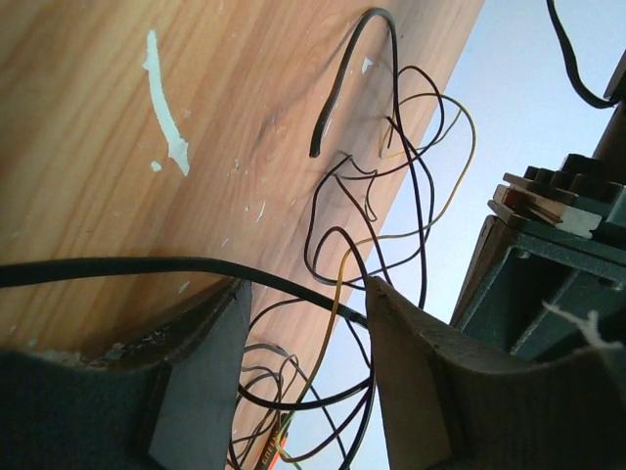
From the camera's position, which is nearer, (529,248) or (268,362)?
(529,248)

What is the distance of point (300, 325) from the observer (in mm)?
330

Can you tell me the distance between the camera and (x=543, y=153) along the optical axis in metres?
0.62

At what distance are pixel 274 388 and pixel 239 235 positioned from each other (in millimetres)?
247

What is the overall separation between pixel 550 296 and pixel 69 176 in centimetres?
15.0

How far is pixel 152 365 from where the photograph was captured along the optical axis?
6.2cm

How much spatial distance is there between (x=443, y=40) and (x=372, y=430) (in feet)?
1.97

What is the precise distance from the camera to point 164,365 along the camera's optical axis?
6.4 cm

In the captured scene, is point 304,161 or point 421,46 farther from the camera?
point 421,46

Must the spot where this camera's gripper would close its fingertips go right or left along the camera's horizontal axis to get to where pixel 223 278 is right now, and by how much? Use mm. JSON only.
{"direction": "left", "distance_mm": 25}

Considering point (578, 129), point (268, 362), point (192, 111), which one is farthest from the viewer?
point (578, 129)

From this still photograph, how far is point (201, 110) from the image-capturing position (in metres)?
0.09

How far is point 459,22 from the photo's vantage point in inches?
17.68

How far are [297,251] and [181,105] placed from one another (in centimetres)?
14.4

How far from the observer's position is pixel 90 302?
0.08 meters

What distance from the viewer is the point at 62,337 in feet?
0.25

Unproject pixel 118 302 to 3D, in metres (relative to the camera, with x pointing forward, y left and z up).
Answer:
(0.090, 0.045, -0.016)

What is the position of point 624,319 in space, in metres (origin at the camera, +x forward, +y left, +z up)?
(0.132, -0.110, -0.031)

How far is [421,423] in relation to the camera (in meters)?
0.08

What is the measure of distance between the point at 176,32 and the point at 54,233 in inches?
1.69

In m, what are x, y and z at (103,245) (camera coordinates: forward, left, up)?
(0.077, 0.042, -0.003)

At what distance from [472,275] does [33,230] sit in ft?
0.45

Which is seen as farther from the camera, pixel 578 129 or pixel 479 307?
pixel 578 129

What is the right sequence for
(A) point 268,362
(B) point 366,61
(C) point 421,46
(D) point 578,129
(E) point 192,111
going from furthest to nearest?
(D) point 578,129
(C) point 421,46
(A) point 268,362
(B) point 366,61
(E) point 192,111

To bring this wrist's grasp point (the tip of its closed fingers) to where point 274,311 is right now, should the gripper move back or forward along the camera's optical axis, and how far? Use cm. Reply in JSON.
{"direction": "forward", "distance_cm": 7.9}

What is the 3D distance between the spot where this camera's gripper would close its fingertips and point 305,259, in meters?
0.09

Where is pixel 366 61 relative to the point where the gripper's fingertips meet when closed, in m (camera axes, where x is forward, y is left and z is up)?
(0.038, -0.034, 0.104)
